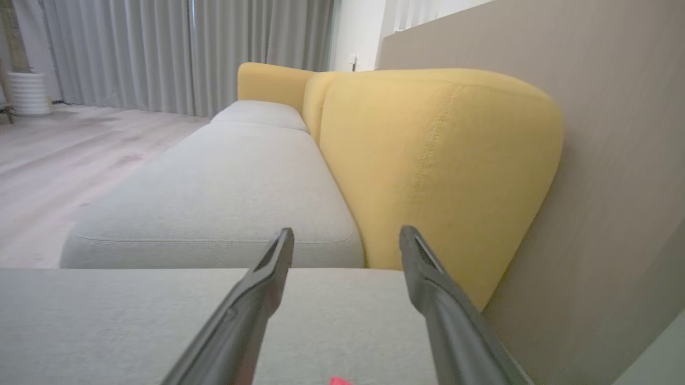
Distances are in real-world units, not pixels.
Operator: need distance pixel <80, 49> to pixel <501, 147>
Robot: 4094 mm.
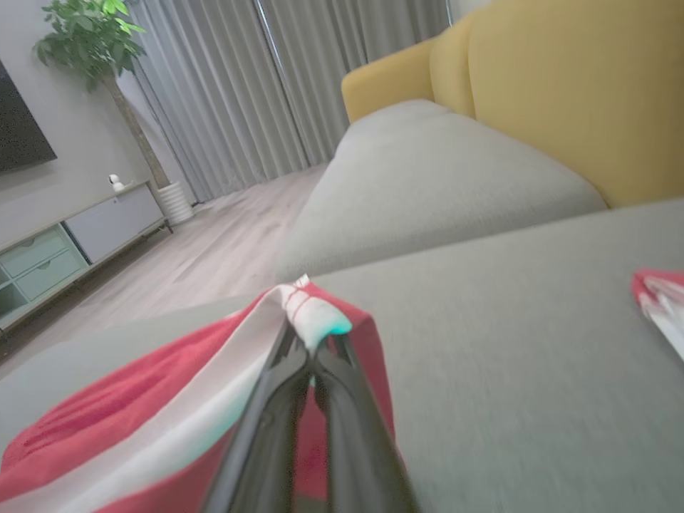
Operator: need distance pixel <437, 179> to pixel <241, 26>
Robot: 3396 mm.
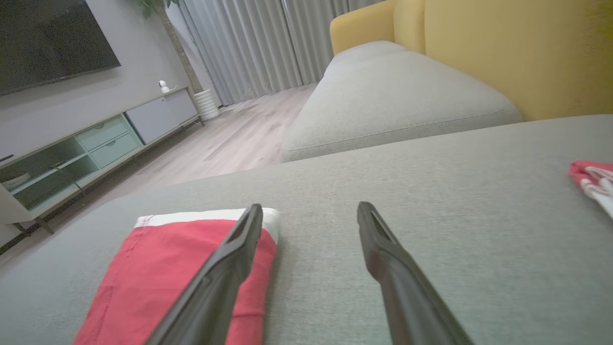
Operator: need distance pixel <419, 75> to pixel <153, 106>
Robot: 2456 mm.
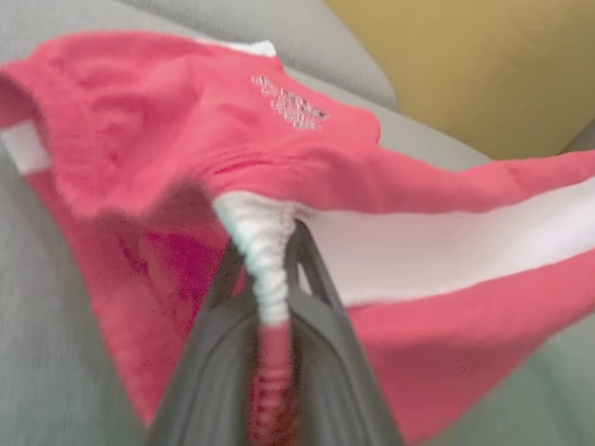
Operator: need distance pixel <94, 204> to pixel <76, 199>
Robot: 6 mm.
